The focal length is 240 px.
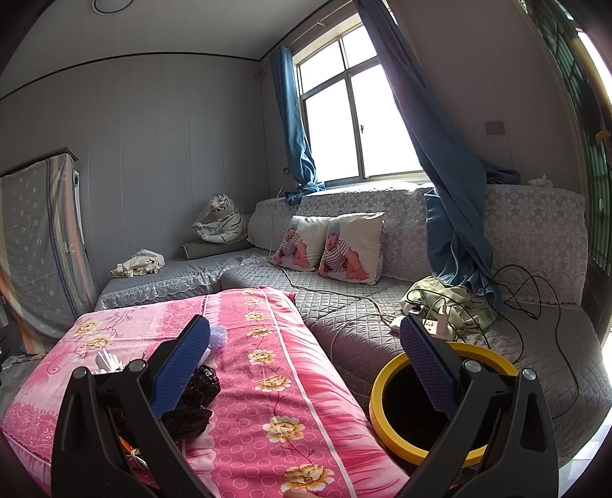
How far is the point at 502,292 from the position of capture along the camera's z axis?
0.690m

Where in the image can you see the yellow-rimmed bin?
(386,406)

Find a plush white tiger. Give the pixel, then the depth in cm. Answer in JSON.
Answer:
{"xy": [220, 224], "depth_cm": 227.5}

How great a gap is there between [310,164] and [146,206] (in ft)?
5.601

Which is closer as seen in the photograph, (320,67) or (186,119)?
(320,67)

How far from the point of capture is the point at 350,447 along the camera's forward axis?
19.3 cm

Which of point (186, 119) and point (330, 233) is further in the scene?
point (186, 119)

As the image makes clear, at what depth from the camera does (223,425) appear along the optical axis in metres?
0.228

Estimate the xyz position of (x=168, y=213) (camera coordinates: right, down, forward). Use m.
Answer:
(-1.439, -0.365, 2.140)

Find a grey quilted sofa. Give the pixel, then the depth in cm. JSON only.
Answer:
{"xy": [385, 304], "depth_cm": 83.7}

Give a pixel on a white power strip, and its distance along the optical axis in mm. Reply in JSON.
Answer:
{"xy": [433, 324], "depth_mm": 586}

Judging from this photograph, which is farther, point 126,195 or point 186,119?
point 186,119

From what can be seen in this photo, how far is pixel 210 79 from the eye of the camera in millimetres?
2168

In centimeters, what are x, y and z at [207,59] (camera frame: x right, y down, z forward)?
(-125.8, -243.4, 208.3)

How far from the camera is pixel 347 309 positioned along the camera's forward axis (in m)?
0.825

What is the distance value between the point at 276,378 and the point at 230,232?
2158 millimetres

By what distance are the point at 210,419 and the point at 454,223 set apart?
3.257 ft

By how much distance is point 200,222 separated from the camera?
2.143 m

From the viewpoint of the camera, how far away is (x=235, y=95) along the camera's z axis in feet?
7.896

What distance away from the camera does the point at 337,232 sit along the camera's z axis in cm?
128.6

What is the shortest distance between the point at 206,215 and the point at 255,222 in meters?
0.509
